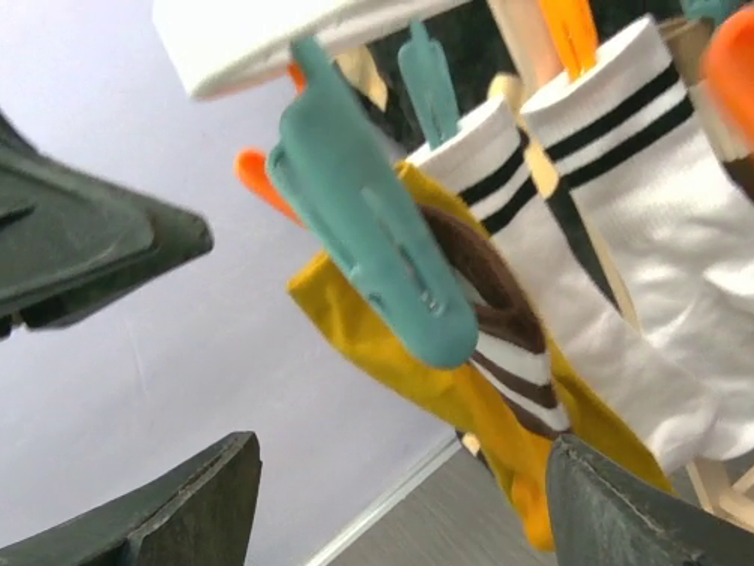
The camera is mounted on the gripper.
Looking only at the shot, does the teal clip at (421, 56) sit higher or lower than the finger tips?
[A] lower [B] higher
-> [B] higher
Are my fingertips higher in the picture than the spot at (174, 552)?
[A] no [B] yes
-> [B] yes
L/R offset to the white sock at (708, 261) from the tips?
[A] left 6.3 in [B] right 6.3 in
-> [B] right 6.3 in
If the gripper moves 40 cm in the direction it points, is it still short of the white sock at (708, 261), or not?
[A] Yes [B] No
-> [B] No
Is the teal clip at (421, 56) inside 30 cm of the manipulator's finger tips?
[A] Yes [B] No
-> [A] Yes
